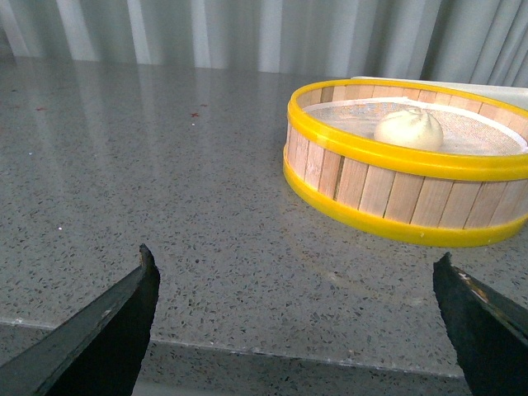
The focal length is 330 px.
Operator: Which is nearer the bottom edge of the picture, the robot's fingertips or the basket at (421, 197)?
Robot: the robot's fingertips
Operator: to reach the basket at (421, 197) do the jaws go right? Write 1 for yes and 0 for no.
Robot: 1
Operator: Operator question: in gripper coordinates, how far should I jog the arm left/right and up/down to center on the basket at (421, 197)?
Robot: right: 9.3 cm, down: 3.3 cm
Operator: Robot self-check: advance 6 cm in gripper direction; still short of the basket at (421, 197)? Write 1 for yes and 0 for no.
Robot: 1
